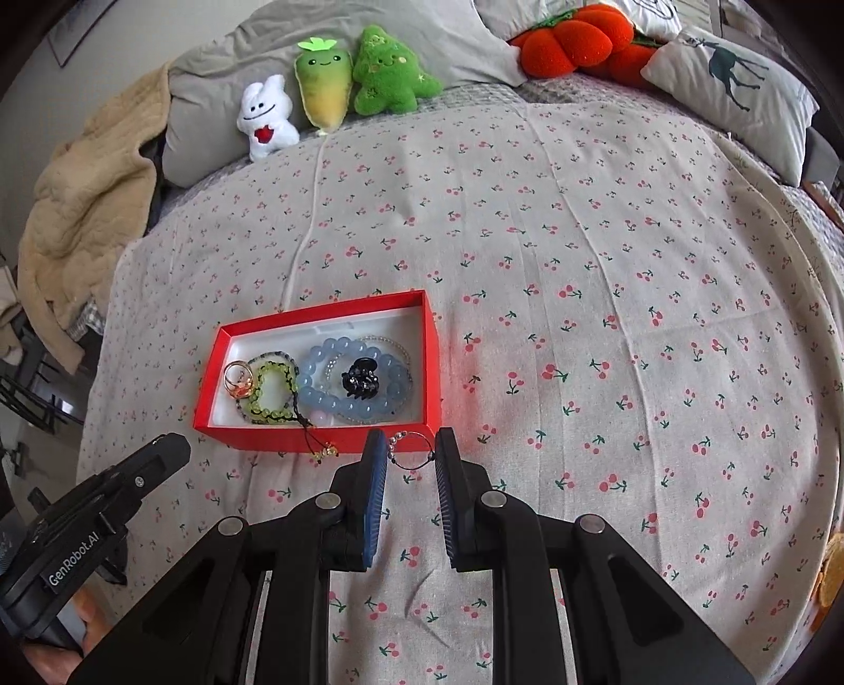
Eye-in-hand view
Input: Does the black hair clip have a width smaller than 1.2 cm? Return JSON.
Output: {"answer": false}
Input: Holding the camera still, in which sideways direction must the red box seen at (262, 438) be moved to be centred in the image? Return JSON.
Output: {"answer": "right"}
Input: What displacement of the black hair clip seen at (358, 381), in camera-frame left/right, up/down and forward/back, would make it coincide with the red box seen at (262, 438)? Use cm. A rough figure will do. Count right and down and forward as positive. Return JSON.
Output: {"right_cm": -7, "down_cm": 4, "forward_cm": 1}
